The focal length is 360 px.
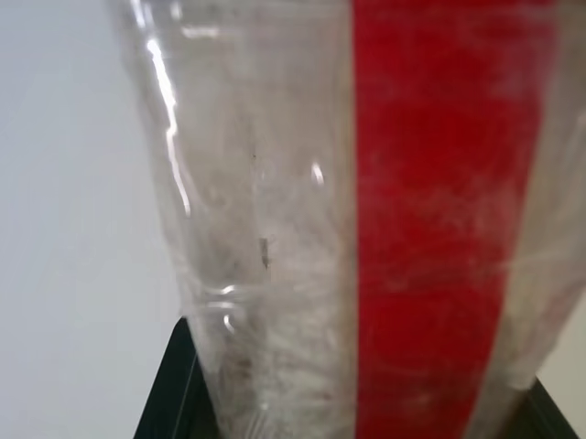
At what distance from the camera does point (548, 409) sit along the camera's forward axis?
0.226 feet

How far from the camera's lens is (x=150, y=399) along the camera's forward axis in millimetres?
63
